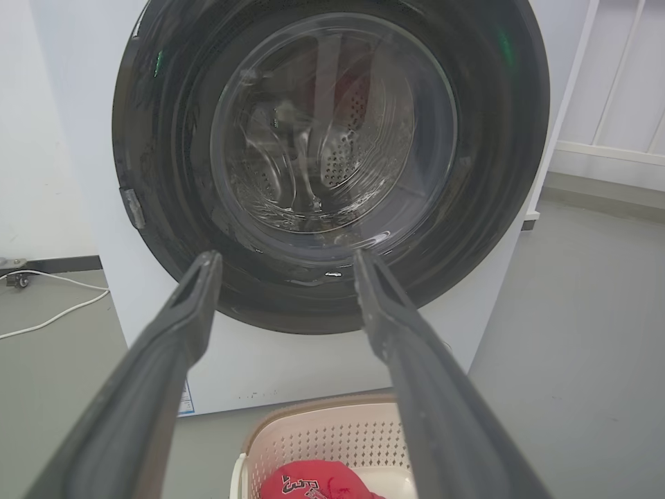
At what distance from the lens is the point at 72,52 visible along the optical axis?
0.983ft

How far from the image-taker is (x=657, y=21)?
1.35 m

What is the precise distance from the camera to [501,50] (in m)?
0.38

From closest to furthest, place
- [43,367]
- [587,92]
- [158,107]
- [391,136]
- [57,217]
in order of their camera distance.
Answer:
[158,107]
[391,136]
[43,367]
[57,217]
[587,92]

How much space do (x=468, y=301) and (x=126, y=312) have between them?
54.7 cm

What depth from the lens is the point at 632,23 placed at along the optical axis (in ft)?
4.58

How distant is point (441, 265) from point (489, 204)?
0.10m

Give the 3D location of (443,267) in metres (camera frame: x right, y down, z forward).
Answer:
(0.159, 0.025, 0.507)

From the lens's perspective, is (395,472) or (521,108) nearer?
(521,108)

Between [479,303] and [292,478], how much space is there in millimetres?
409

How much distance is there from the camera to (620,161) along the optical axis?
1596 millimetres

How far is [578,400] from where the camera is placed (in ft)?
2.31

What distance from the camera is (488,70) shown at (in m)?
0.39

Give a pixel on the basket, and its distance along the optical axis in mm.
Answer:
[332, 433], 522 mm

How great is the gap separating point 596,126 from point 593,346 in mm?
1268

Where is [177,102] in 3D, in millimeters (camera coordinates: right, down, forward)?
(-161, -154, 333)

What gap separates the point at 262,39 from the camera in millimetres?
336

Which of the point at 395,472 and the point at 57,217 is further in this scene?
the point at 57,217
